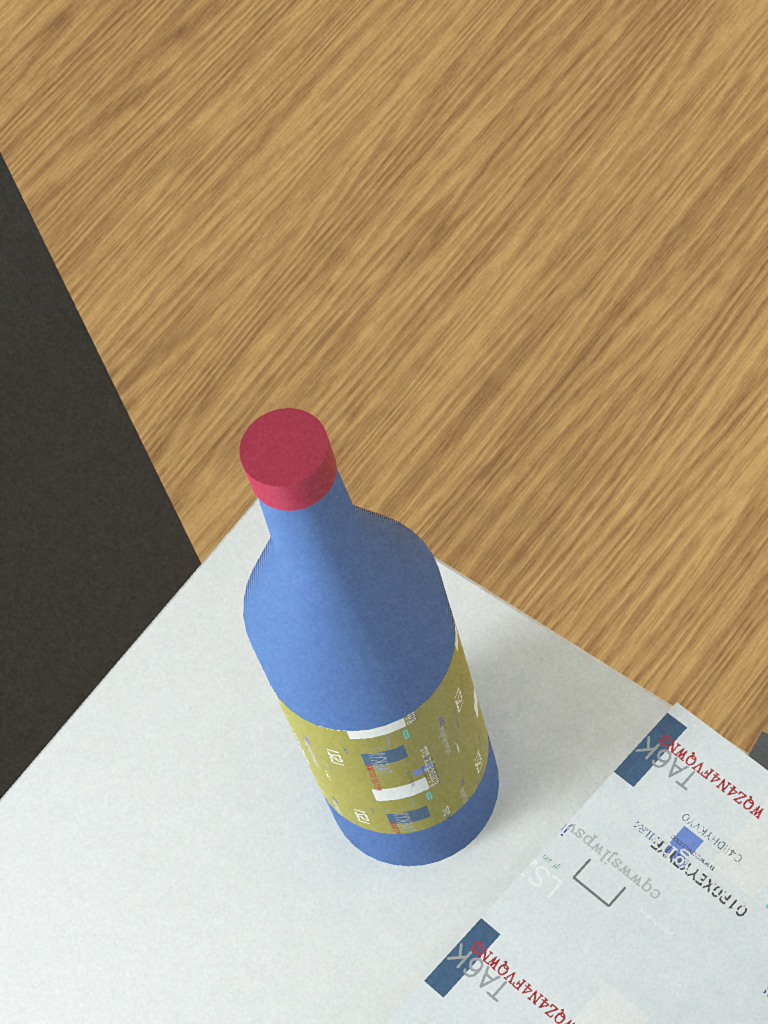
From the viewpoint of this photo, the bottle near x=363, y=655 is 85cm away.
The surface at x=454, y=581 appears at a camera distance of 109cm.
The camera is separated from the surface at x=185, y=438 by 215cm.
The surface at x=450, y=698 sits 92cm from the camera.
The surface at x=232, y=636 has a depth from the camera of 109cm.
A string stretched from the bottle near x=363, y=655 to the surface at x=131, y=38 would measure 165cm.
